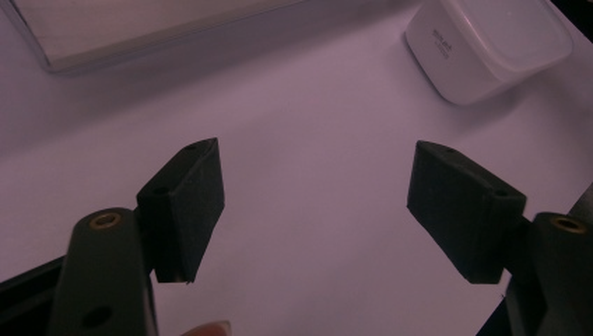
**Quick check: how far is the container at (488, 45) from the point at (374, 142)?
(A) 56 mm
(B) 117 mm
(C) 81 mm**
(B)

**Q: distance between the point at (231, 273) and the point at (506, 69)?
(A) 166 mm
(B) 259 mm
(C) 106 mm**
(B)

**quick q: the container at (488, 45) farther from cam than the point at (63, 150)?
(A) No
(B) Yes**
(B)

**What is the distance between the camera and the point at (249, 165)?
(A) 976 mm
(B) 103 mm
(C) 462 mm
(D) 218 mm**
(D)

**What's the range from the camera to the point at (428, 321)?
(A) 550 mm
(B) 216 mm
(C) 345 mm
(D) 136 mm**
(B)

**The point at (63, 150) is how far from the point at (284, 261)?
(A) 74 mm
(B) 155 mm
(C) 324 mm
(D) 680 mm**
(B)

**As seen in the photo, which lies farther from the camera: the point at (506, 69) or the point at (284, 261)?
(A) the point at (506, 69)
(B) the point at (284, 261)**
(A)

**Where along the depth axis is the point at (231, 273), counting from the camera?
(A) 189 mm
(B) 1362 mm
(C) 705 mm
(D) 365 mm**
(A)

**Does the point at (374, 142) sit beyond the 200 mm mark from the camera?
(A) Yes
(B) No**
(A)

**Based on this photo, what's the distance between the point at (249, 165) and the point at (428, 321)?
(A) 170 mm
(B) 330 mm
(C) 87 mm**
(A)

